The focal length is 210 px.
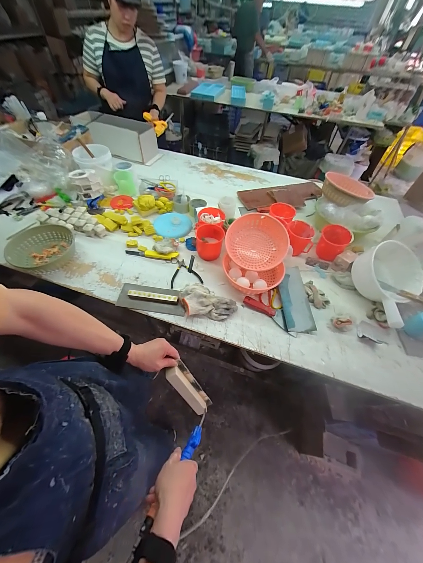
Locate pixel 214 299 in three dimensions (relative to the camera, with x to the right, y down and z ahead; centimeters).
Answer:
(1.1, 6.3, 72.5)

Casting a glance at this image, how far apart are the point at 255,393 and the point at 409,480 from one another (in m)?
0.787

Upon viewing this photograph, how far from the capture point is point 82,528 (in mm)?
333

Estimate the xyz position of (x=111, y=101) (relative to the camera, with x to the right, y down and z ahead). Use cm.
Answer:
(-73.7, -133.4, 152.8)

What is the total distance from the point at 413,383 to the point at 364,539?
3.390 ft

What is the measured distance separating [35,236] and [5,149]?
0.630 m

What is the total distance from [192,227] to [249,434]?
1.212m

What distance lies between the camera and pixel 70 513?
0.277m

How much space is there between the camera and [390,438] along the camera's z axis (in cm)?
83.5

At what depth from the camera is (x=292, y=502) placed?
1.036m

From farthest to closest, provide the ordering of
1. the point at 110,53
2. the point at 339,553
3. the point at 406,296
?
1. the point at 110,53
2. the point at 339,553
3. the point at 406,296

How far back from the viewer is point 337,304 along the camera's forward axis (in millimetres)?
813

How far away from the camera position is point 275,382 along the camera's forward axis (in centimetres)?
127.7

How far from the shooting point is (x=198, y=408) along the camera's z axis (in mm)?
641

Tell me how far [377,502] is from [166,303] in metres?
1.514

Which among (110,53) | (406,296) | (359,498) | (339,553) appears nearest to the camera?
(406,296)

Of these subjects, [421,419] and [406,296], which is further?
[421,419]

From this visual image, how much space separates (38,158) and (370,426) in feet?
6.365

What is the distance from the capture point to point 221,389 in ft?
4.429

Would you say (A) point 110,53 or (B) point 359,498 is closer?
(B) point 359,498

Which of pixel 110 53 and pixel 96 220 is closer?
pixel 96 220

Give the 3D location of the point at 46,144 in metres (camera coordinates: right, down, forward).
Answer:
(-0.833, -0.692, 1.041)

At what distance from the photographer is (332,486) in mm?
1087
